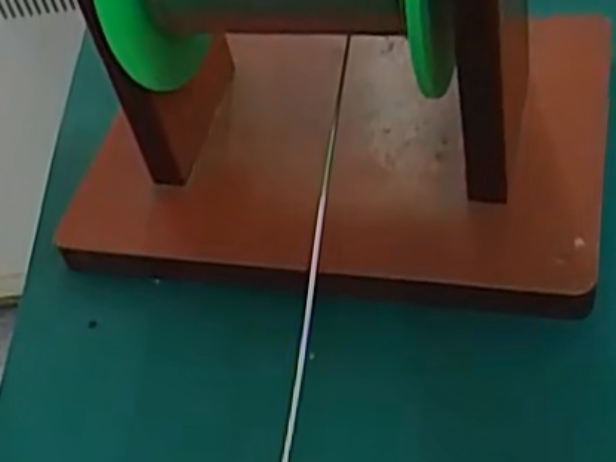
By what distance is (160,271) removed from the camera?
0.248 metres

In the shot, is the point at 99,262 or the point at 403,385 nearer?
the point at 403,385

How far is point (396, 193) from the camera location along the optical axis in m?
0.254

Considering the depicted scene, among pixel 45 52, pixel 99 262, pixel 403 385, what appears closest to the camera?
pixel 403 385

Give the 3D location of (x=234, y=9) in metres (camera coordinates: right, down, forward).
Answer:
(-0.017, -0.051, 0.216)

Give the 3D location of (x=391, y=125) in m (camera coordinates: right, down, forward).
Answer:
(0.023, -0.029, 0.255)

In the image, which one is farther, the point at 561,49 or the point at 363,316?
the point at 561,49

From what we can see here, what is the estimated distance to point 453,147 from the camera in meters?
0.247

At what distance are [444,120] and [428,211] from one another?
0.024 m

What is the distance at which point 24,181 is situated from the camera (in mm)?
991

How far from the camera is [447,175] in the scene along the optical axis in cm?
24.7

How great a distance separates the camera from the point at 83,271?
0.255 meters

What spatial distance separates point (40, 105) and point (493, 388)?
759 millimetres

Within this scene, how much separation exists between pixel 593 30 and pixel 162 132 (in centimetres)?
12.4

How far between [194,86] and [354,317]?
0.073 metres

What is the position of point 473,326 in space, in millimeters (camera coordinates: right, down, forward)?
(39, 22, 224)

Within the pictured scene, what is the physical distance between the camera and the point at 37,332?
27.4 centimetres

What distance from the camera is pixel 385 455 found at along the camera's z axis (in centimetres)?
21.3

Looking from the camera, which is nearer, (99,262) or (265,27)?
(265,27)

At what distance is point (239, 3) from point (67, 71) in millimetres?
681

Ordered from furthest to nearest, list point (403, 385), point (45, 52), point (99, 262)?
1. point (45, 52)
2. point (99, 262)
3. point (403, 385)

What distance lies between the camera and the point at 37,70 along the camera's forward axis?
2.818 feet
